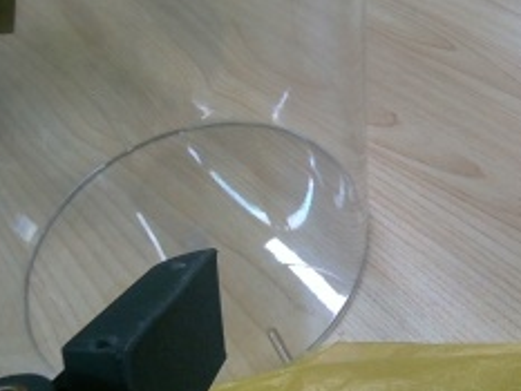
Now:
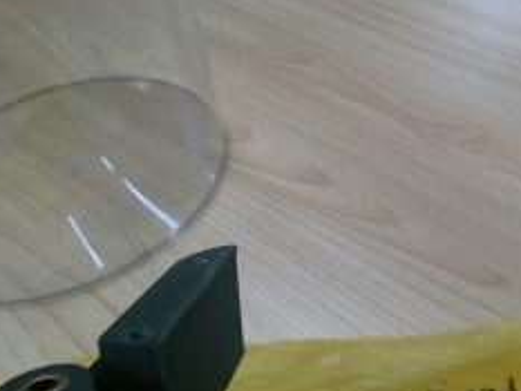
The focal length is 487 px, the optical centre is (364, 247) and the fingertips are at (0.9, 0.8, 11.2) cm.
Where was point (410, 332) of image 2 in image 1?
out of view
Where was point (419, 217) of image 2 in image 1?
out of view
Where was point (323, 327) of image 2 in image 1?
[486, 323]
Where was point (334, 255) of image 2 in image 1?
[492, 251]
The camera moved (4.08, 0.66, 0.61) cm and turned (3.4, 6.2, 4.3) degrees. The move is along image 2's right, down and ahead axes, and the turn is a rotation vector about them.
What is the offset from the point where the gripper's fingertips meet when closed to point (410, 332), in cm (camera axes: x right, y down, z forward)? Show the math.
Match in image 1: out of view, so can't triangulate
Depth by eye ≈ 16.4 cm
Right of the camera = (x - centre x) × depth / focal length = (410 - 364) × 16.4 / 487 = 1.5 cm
Down from the camera = (y - centre y) × depth / focal length = (332 - 247) × 16.4 / 487 = 2.9 cm
Offset = (right, down, depth) - fingertips = (1.5, 2.9, 16.4) - (0.9, 0.8, 11.2) = (0.6, 2.1, 5.2) cm
Would closing now pinch that exact spot? no
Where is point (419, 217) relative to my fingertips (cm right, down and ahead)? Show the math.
Match in image 1: out of view, so can't triangulate
Depth by eye ≈ 19.5 cm
Right of the camera = (x - centre x) × depth / focal length = (419 - 364) × 19.5 / 487 = 2.2 cm
Down from the camera = (y - centre y) × depth / focal length = (217 - 247) × 19.5 / 487 = -1.2 cm
Offset = (right, down, depth) - fingertips = (2.2, -1.2, 19.5) - (0.9, 0.8, 11.2) = (1.3, -2.0, 8.3) cm
Would closing now pinch that exact spot? no
